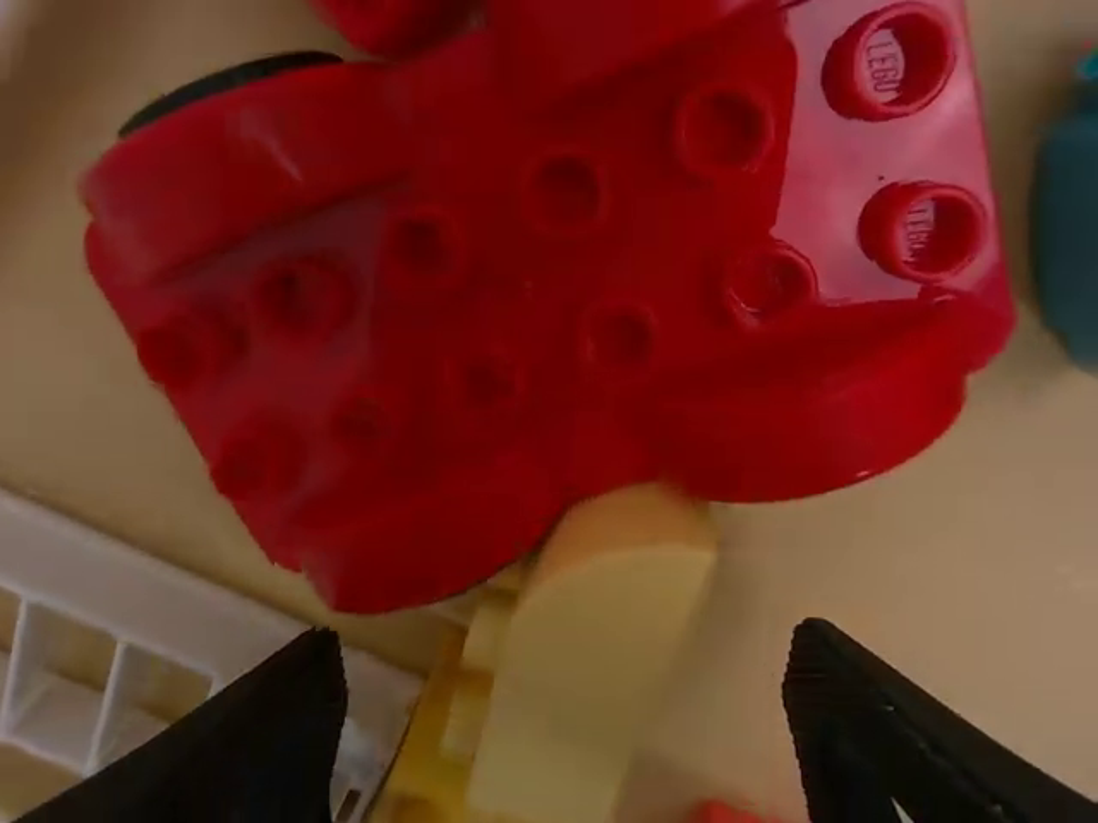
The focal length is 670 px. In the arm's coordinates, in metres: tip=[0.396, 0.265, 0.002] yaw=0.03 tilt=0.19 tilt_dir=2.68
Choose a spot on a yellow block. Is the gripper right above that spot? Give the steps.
Yellow block: at (584, 684)
Where the gripper would land: (567, 660)
Offset right in the image ≈ 0.003 m
Offset up in the image ≈ 0.006 m, after correcting for the viewing angle (in raw pixels, the point is below the landing spot)
Image right, in the arm's axes = (cos(yaw), sin(yaw)) = (cos(0.03), sin(0.03)) = (1.000, 0.030)
Image up, in the arm's axes = (-sin(yaw), cos(yaw)) = (-0.030, 1.000)
Move = offset right × image right + offset up × image up = 0.003 × (1.000, 0.030) + 0.006 × (-0.030, 1.000) = (0.003, 0.006) m
New position = tip + move = (0.396, 0.265) + (0.003, 0.006) = (0.399, 0.271) m
Distance to move = √(0.003² + 0.006²) = 0.007 m
Lined up (within 0.02 m)? 0.007 < 0.02, so yes
